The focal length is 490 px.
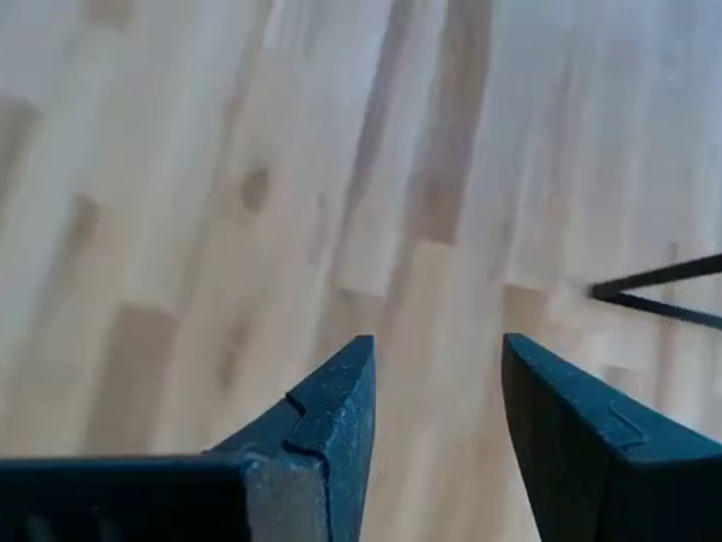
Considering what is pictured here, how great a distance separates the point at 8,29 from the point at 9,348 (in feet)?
0.728

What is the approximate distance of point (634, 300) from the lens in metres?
0.375

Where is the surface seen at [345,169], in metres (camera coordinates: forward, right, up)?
(0.368, -0.011, 0.076)

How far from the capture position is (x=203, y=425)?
33.7cm

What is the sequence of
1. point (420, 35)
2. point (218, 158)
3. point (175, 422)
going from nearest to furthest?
point (175, 422), point (218, 158), point (420, 35)

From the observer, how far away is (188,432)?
33.5 cm

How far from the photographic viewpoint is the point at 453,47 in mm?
389

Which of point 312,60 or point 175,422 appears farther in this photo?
point 312,60

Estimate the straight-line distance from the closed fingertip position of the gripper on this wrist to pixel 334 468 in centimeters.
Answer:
5.2

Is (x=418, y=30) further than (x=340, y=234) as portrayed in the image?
Yes

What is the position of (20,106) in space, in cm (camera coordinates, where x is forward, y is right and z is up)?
(35.3, -23.4, 11.4)

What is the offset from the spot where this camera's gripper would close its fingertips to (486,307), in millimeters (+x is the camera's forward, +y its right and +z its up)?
(256, 77, -9)

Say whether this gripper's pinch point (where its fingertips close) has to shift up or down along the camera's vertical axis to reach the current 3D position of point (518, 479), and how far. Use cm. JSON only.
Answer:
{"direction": "down", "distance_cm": 13.4}

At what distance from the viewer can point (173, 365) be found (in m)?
0.340

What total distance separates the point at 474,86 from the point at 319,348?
9.39 inches

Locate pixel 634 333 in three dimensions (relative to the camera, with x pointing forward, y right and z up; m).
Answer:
(0.371, 0.217, -0.050)

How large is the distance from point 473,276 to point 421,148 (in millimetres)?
106

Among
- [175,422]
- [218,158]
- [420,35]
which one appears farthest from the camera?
[420,35]

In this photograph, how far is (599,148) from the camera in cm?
38.9

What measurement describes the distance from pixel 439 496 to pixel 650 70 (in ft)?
1.285

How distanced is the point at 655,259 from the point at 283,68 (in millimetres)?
331

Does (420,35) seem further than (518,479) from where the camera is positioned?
Yes

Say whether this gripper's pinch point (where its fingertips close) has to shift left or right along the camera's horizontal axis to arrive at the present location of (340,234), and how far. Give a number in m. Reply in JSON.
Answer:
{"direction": "left", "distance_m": 0.033}

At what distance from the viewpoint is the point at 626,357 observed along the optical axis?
0.368m

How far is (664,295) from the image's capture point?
1.239ft

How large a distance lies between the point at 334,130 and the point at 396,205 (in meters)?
0.073

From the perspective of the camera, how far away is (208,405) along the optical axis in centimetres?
33.9
